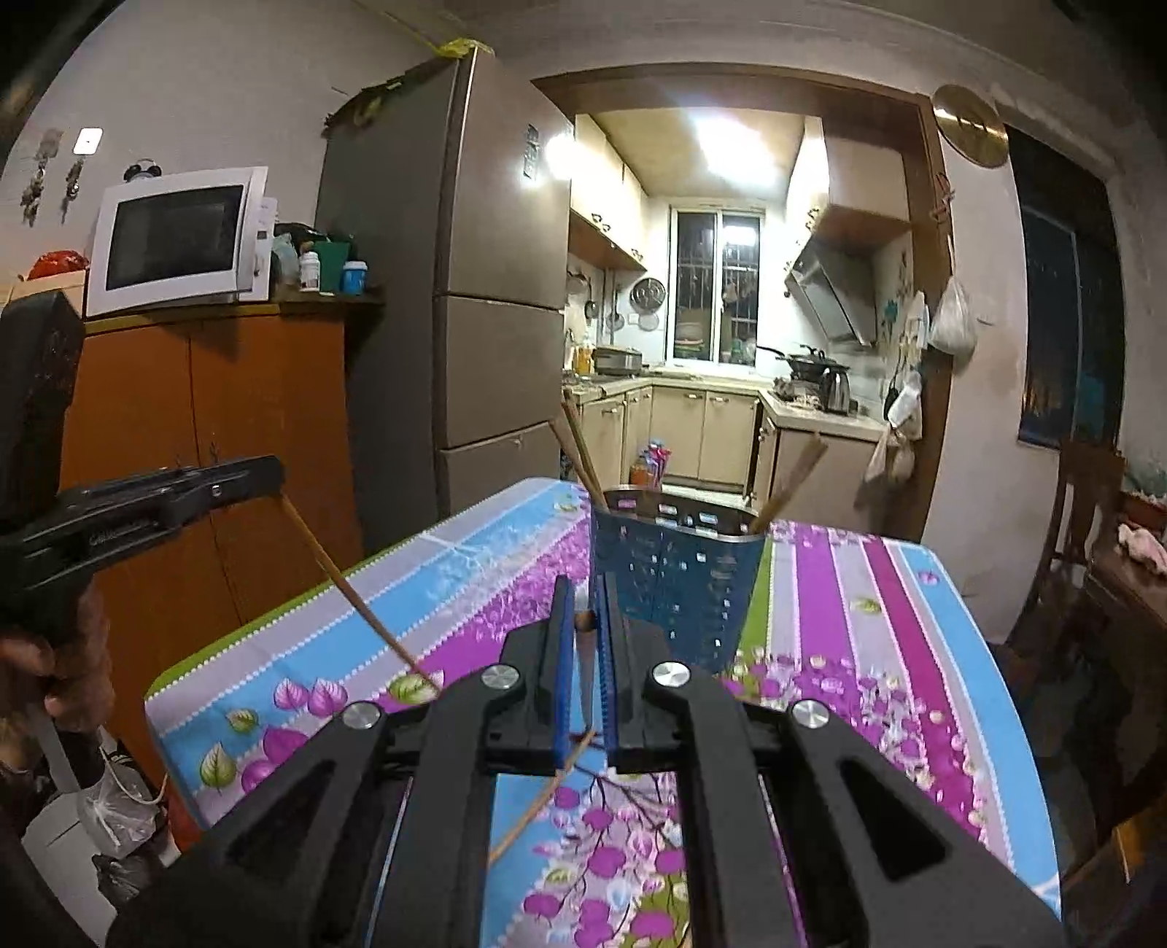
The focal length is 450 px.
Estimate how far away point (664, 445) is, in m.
3.26
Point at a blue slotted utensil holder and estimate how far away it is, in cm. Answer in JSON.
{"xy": [683, 558], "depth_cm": 33.8}
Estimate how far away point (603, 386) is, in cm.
216.7
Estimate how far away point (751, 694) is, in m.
0.34
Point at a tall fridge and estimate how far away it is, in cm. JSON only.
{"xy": [451, 202], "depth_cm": 81.8}
